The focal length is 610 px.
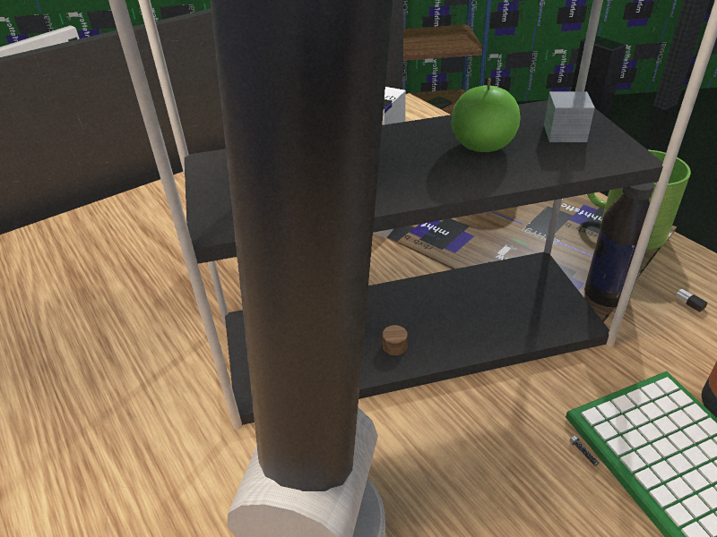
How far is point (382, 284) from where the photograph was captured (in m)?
0.78

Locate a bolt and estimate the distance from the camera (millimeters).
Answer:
[583,450], 595 millimeters

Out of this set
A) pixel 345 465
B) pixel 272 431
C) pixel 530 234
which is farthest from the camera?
pixel 530 234

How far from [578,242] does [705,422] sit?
12.49 inches

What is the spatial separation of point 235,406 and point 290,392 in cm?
28.2

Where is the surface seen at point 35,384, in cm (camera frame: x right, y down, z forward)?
(-37.1, 13.3, 69.8)

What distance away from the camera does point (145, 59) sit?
37.60 inches

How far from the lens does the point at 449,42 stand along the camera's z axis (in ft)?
6.39

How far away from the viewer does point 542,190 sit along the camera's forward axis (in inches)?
21.14

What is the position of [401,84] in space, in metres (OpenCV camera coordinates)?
(0.092, -0.389, 1.283)

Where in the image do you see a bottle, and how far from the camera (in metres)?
(617,244), 0.694 metres

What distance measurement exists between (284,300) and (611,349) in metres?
0.52

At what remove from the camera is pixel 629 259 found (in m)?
0.70

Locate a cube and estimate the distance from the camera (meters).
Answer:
(568, 116), 0.578 meters

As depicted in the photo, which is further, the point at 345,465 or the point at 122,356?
the point at 122,356

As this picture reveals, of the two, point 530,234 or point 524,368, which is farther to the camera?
point 530,234

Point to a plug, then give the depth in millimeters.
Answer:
[692, 300], 742 millimeters

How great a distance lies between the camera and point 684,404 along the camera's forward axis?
2.030ft

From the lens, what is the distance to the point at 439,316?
73.0cm

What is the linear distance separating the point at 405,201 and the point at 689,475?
0.36 meters

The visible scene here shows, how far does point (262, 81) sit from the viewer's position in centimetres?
23.1
